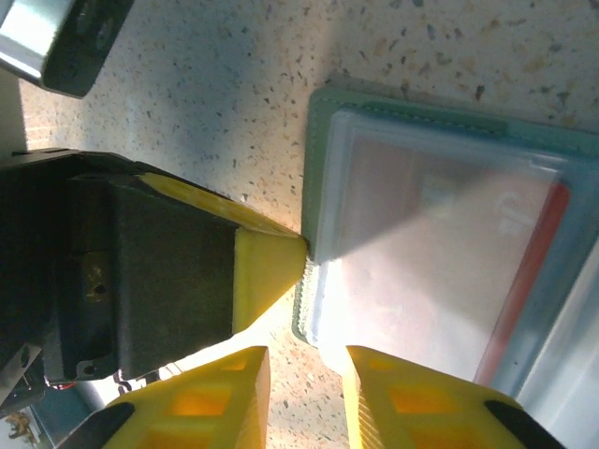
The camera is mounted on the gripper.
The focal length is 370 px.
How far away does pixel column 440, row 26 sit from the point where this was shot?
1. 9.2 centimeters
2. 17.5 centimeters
1
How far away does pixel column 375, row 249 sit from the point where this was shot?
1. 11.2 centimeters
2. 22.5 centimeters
1
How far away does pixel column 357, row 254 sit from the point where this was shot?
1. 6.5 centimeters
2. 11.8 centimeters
2
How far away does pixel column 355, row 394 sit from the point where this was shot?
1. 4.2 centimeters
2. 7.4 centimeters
2
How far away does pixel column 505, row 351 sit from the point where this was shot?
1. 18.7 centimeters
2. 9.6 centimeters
2
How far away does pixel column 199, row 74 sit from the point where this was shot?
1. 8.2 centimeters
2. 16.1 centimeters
2
